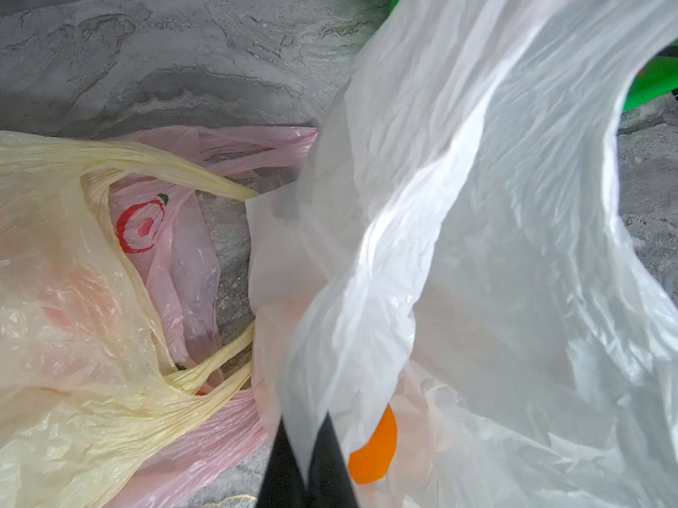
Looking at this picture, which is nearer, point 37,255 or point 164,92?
point 37,255

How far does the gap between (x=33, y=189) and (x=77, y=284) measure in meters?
0.08

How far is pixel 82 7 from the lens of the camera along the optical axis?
12.54 inches

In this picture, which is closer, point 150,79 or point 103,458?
point 103,458

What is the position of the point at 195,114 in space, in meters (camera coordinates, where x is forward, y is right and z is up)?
(0.334, -0.152, 0.138)

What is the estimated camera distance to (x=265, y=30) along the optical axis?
37.1 centimetres

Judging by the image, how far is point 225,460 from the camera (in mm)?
294

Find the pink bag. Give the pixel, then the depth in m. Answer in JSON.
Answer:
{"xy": [161, 242], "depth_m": 0.296}

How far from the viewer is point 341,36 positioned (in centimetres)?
39.6

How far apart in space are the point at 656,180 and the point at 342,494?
2.030ft

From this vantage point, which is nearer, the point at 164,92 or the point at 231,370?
the point at 231,370

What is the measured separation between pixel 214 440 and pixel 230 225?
18.3 cm

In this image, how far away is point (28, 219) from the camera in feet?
0.76

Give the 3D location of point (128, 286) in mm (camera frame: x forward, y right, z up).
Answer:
(255, -168, -24)

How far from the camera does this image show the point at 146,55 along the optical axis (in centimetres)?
32.9

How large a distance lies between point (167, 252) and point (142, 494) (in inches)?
7.41

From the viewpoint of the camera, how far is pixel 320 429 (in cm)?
8.1

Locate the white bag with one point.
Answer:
(513, 210)

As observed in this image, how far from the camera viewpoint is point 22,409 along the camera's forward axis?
0.22 m
